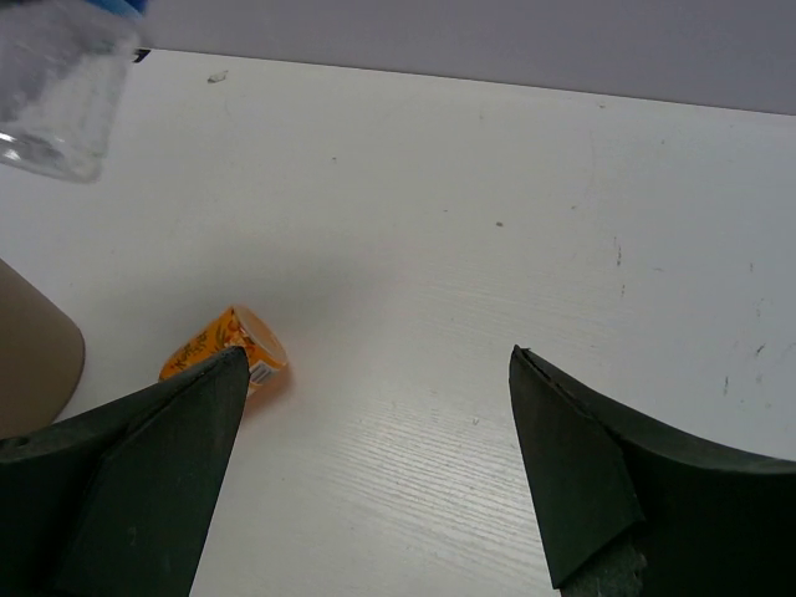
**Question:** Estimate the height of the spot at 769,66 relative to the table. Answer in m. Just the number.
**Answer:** 0.046

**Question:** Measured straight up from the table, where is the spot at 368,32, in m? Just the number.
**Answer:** 0.049

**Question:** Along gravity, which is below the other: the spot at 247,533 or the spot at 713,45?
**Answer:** spot at 247,533

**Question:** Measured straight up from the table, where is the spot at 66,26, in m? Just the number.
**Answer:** 0.264

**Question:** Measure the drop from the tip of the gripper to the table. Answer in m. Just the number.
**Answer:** 0.233

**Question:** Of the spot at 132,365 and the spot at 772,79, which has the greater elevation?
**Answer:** spot at 772,79

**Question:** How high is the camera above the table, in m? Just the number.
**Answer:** 0.366

